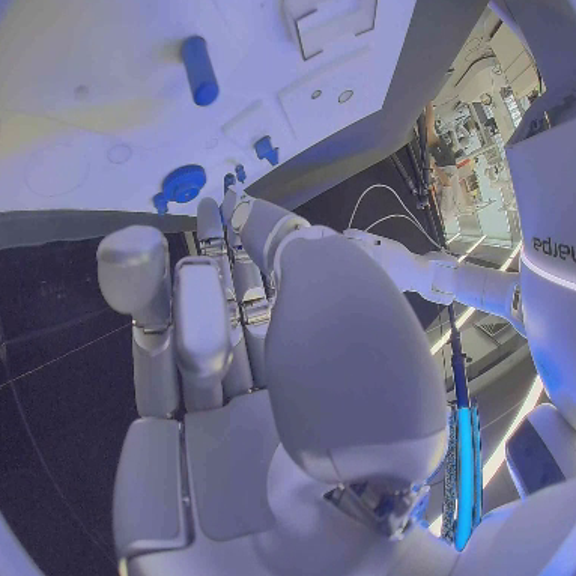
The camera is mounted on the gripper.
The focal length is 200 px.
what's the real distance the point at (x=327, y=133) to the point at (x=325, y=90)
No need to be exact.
about 113 millimeters

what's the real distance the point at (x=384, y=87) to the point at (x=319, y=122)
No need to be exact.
about 112 millimeters

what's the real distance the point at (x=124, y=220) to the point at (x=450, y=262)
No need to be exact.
about 657 millimeters

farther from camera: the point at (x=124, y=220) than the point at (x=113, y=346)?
no

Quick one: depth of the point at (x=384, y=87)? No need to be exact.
about 221 millimeters

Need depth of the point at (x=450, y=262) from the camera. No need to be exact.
about 398 millimeters

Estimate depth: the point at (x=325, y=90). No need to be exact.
about 187 millimeters

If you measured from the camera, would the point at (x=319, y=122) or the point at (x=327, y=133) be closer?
the point at (x=319, y=122)

